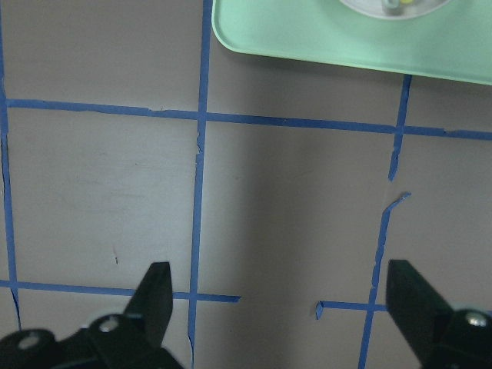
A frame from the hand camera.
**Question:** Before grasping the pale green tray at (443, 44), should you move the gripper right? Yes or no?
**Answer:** yes

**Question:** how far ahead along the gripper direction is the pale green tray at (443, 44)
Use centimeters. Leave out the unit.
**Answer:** 28.8

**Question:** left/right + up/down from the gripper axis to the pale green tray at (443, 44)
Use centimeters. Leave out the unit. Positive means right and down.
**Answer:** [19.9, -14.2]

